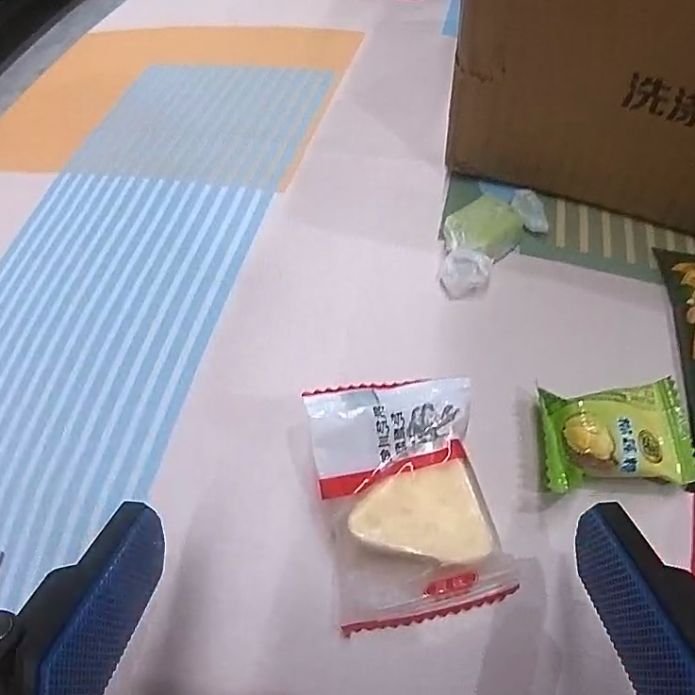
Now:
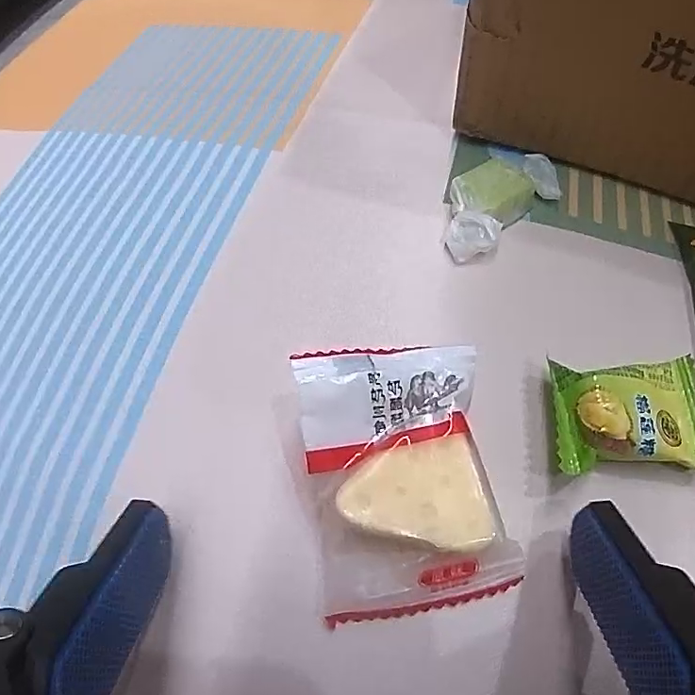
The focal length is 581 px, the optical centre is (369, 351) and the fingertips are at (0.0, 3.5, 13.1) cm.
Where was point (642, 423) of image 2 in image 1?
[624, 444]
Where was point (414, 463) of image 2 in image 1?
[417, 486]
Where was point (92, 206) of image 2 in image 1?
[107, 247]
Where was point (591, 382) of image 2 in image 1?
[576, 407]
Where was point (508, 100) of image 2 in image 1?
[496, 138]
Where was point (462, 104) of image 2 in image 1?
[453, 142]
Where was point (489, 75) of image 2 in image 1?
[477, 116]
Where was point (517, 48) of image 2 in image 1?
[503, 89]
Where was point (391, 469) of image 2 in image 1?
[397, 492]
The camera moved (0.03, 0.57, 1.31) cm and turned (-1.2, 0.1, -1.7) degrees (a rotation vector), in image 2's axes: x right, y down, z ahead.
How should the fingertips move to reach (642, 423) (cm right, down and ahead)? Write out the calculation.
Match in image 1: (624, 444)
Lens distortion: too large to triangulate
Estimated depth ≈ 12.3 cm
Right of the camera ≈ 6.3 cm
Down from the camera ≈ 1.7 cm
From the fingertips = (right, down, depth) - fingertips = (6.3, 1.7, 12.3) - (0.0, 3.5, 13.1) = (6.3, -1.8, -0.8) cm
Is that point where the fingertips would close? no
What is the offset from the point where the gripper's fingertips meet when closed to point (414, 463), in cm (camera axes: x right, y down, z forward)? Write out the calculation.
Match in image 1: (417, 486)
Lens distortion: too large to triangulate
Estimated depth ≈ 12.1 cm
Right of the camera = (x - centre x) * depth / focal length = (414 - 369) * 12.1 / 581 = 0.9 cm
Down from the camera = (y - centre y) * depth / focal length = (463 - 351) * 12.1 / 581 = 2.3 cm
From the fingertips = (right, down, depth) - fingertips = (0.9, 2.3, 12.1) - (0.0, 3.5, 13.1) = (0.9, -1.2, -1.0) cm
Is that point where the fingertips would close? maybe
